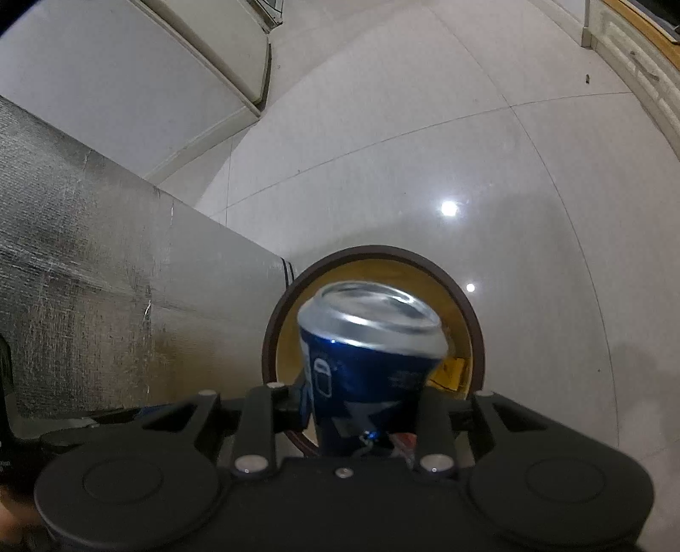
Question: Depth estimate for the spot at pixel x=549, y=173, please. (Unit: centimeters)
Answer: 51.7

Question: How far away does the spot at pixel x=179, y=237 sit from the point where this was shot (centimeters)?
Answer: 39.3

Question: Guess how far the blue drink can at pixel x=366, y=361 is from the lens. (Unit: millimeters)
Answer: 83

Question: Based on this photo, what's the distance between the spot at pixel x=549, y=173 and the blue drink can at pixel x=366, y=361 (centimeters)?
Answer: 65.2

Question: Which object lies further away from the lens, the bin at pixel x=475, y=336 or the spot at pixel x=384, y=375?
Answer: bin at pixel x=475, y=336

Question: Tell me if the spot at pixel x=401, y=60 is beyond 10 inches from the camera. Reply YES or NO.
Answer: YES.

